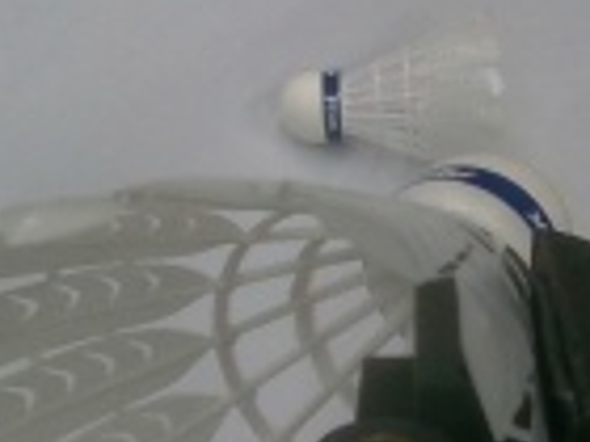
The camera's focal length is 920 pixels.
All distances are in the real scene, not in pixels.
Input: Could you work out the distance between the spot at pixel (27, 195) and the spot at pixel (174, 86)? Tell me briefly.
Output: Roughly 6.8 cm.
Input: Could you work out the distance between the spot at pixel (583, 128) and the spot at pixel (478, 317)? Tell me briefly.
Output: Roughly 28.9 cm.
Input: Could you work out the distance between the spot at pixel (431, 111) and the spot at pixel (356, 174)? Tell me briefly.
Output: Roughly 4.1 cm.
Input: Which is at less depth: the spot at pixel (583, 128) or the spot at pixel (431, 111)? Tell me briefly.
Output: The spot at pixel (431, 111) is closer to the camera.
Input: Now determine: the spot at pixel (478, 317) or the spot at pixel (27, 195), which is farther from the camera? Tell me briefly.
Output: Farther: the spot at pixel (27, 195)
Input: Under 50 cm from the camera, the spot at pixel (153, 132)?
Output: yep
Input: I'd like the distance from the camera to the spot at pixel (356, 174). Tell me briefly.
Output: Approximately 33.7 cm.
